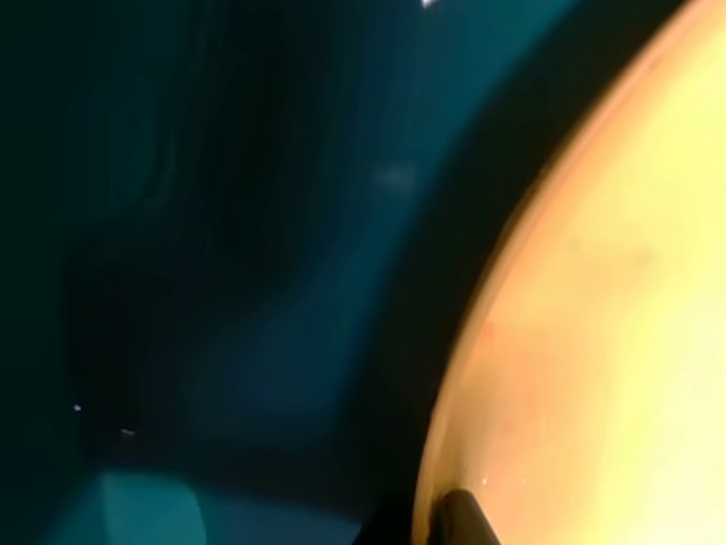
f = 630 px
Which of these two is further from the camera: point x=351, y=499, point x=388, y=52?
point x=351, y=499
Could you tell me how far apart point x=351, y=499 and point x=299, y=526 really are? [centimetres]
1.0 cm
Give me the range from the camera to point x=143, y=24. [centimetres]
7.3 cm
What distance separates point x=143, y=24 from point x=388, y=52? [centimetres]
2.7 cm
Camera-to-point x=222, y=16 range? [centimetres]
7.4 cm
